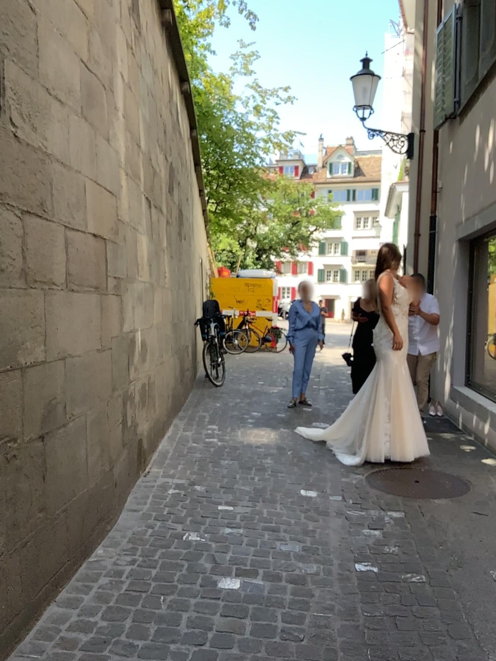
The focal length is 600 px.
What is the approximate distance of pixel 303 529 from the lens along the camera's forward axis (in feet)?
11.2

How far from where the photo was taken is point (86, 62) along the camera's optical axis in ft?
10.3

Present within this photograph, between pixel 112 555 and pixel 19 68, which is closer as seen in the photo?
pixel 19 68

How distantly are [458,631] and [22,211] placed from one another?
2.37 metres

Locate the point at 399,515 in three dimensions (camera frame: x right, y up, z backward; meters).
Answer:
(0.92, -1.12, -3.68)

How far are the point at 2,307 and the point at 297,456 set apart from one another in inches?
130

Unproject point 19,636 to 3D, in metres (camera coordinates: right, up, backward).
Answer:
(-0.84, -1.13, -2.23)

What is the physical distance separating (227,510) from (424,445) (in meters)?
2.00

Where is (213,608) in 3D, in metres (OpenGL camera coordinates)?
(-0.14, -1.16, -2.53)

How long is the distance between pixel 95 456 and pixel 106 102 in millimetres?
1990

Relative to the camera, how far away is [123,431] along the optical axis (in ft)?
12.4

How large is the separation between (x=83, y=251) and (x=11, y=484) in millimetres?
1246

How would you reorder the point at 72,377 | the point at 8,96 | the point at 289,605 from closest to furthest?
the point at 8,96
the point at 289,605
the point at 72,377

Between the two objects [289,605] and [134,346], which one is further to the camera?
[134,346]

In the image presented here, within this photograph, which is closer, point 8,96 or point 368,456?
point 8,96

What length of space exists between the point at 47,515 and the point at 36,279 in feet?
3.21

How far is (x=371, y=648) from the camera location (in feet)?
7.63

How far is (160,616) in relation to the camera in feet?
8.03

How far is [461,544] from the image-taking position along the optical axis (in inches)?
128

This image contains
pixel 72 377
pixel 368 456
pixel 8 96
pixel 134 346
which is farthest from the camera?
pixel 368 456

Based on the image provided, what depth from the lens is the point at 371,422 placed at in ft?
16.1

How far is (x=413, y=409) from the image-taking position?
16.2 ft

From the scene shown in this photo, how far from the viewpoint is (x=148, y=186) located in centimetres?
471
